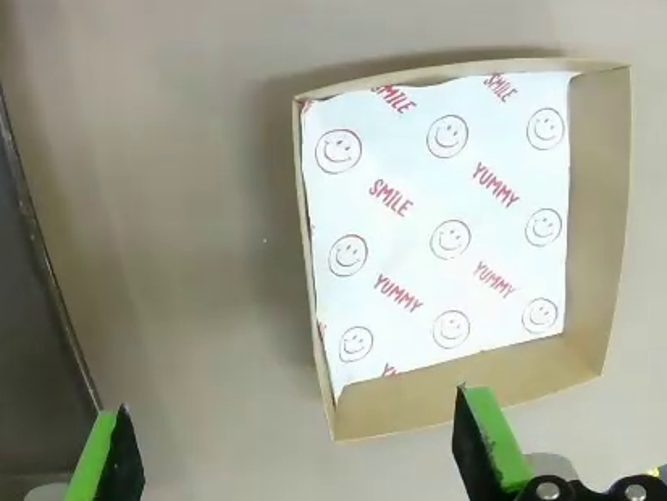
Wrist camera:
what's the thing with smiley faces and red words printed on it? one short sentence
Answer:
It's a sheet of white liner paper.
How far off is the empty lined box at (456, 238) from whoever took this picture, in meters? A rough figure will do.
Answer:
0.24 m
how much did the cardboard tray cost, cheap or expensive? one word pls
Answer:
Unknown
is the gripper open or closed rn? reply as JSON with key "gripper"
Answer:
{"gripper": "open"}
